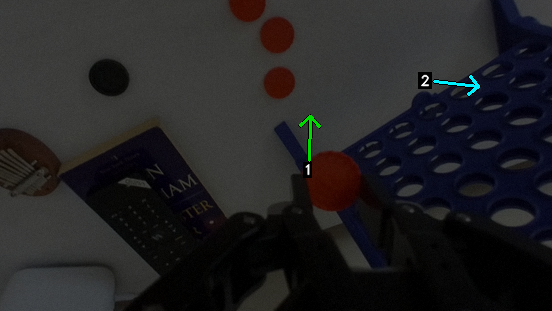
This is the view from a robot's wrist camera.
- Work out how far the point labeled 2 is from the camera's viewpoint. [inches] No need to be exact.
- ~12 in
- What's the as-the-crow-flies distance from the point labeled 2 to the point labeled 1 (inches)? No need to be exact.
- ~6 in
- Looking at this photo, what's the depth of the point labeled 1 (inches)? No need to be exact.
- ~14 in
